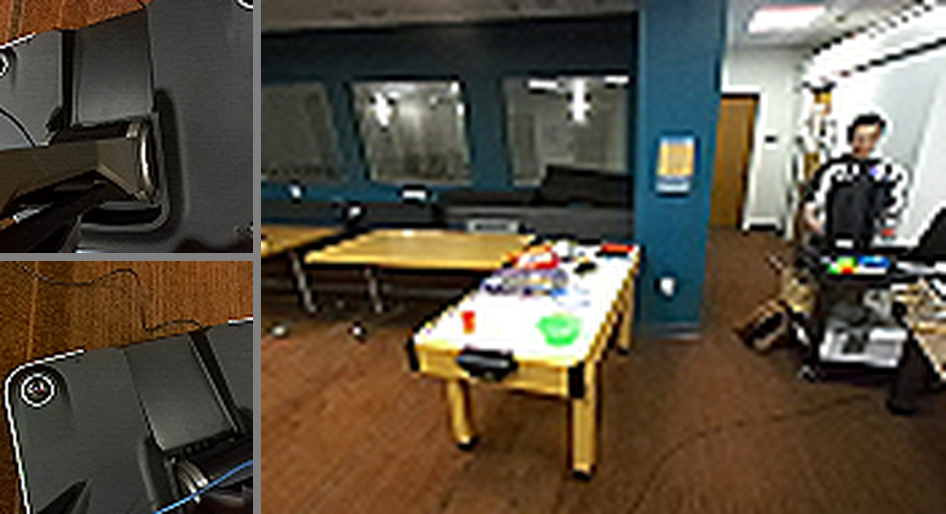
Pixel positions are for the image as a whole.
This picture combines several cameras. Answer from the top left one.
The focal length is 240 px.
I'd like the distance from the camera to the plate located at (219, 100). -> 37.9 cm.
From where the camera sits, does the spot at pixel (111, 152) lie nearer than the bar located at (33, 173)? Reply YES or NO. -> NO.
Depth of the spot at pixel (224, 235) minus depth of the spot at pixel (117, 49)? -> -15.3 cm.
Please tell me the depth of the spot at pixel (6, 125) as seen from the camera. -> 53.6 cm.
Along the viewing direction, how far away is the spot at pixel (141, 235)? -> 37.3 cm.
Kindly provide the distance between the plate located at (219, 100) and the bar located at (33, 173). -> 30.7 cm.
